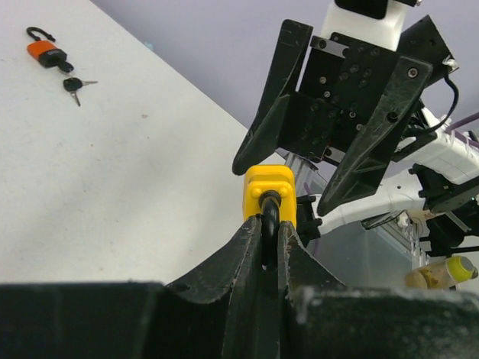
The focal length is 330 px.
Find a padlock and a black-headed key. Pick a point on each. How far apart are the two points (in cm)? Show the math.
Padlock: pixel (46, 53), depth ~ 58.3 cm
Black-headed key: pixel (73, 84), depth ~ 59.9 cm
Offset in the image plane ~ 6.3 cm
Depth offset = 59.9 - 58.3 = 1.6 cm
Total distance = sqrt(offset in the image plane**2 + depth offset**2) = sqrt(6.3**2 + 1.6**2) = 6.5 cm
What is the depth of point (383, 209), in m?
0.591
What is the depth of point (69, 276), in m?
0.459
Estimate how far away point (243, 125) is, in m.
0.843
